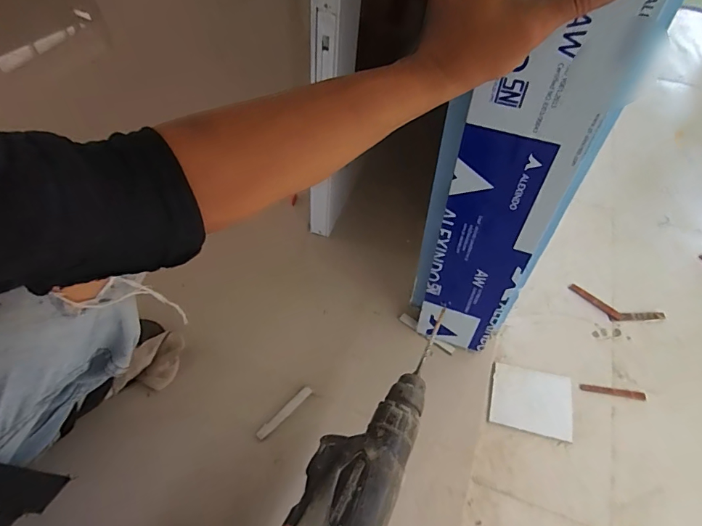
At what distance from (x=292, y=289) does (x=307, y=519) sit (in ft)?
1.299

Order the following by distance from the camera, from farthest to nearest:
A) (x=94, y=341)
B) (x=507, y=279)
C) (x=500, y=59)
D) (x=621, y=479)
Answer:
(x=621, y=479)
(x=507, y=279)
(x=94, y=341)
(x=500, y=59)

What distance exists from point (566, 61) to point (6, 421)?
0.491 meters

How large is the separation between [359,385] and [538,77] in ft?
1.543

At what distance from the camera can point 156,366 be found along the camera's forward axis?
615mm

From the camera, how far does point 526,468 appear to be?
1.832ft

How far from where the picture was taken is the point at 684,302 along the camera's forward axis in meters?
0.727

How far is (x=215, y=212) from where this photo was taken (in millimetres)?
296

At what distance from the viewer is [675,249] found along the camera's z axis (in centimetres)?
79.5

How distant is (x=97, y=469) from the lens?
594 millimetres

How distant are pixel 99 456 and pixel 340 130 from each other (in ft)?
1.915

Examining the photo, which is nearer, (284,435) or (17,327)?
(17,327)

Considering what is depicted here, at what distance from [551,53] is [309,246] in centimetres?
54.4

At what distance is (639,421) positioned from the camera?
1.952 ft

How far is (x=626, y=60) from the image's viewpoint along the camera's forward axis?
289 mm

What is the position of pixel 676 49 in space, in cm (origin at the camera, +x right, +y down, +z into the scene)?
(97.5, -64.0, 124.9)

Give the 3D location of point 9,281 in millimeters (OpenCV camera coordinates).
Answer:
(-180, 10, 228)

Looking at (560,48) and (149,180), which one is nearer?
(149,180)

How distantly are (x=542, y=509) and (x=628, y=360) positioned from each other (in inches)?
10.92

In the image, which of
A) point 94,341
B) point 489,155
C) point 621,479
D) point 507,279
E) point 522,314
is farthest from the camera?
point 522,314

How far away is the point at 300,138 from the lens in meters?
0.300

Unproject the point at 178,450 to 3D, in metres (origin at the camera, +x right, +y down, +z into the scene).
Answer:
(-0.249, 0.271, 0.620)

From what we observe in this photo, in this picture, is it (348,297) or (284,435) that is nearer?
(284,435)
